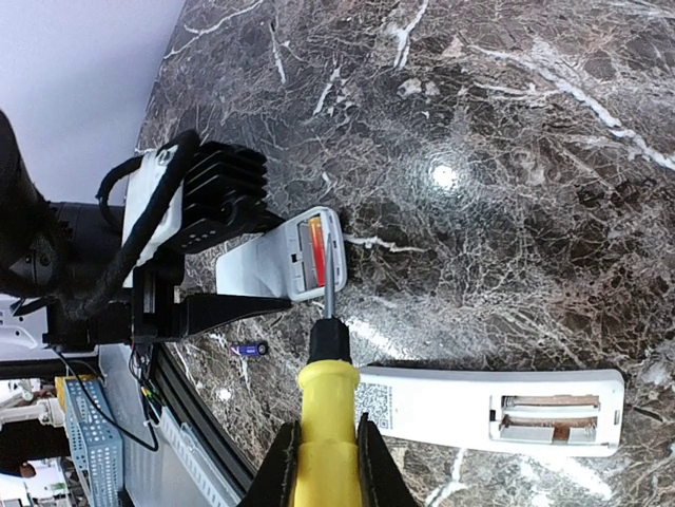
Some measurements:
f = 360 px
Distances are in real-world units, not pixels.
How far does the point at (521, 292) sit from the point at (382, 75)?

approximately 15.6 cm

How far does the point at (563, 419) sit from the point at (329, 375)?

approximately 11.7 cm

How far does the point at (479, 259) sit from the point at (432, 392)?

approximately 7.0 cm

